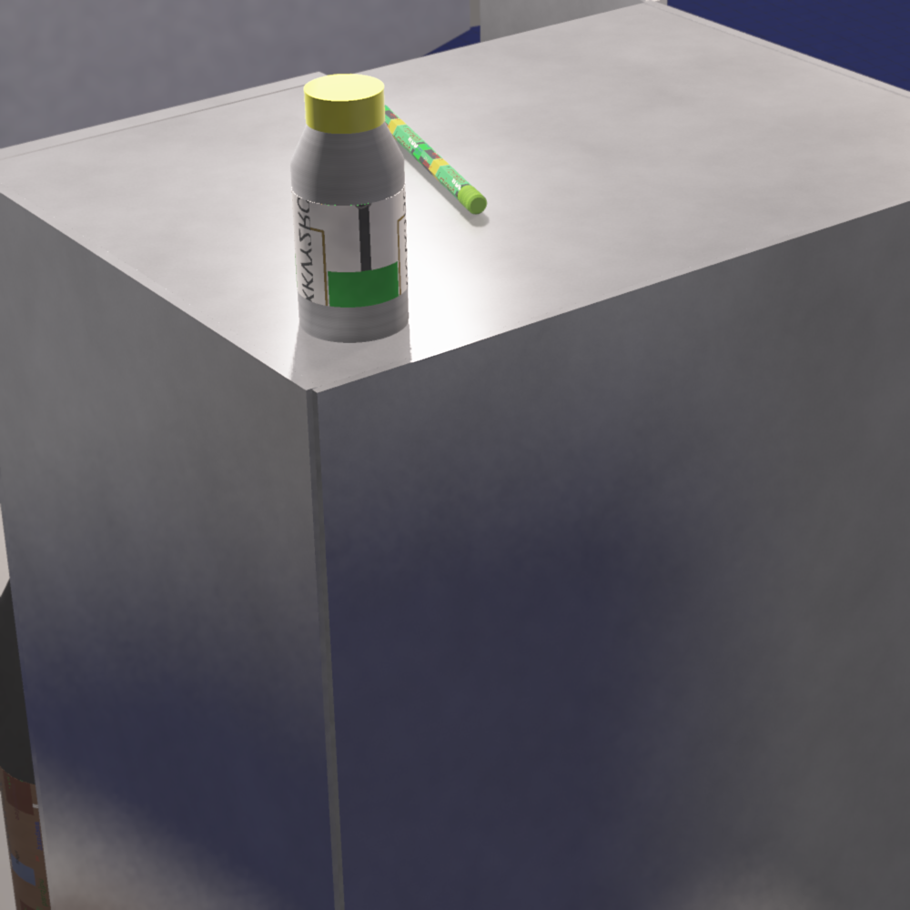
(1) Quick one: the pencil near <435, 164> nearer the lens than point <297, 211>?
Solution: no
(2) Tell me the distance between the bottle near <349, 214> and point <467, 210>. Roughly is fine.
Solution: about 15 centimetres
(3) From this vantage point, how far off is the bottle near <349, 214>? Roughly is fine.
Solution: about 89 centimetres
